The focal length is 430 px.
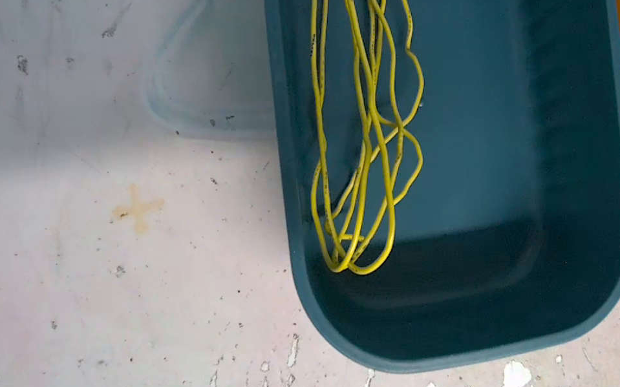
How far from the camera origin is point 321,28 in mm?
244

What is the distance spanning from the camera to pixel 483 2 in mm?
254

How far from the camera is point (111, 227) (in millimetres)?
242

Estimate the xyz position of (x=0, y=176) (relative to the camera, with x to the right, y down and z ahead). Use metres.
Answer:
(-0.146, -0.008, 0.241)

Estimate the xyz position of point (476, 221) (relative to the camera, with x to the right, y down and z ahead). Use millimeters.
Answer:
(101, 16, 248)

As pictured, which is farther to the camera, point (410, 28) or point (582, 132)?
point (410, 28)

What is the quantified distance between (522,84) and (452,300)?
0.130 metres

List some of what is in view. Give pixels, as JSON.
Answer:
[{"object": "teal tub", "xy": [452, 360]}]

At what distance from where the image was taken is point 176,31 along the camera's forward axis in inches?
9.76

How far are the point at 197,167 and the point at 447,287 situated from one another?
0.152 metres

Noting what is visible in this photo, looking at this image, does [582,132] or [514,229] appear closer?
[582,132]

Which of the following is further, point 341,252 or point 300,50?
point 300,50

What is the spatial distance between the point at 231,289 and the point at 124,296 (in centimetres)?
5.2

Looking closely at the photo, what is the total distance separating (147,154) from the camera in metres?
0.244

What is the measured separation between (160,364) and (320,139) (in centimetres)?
13.5

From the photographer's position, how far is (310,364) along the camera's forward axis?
24.2 cm

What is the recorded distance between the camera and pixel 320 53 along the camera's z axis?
0.792ft

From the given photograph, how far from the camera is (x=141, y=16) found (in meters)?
0.248
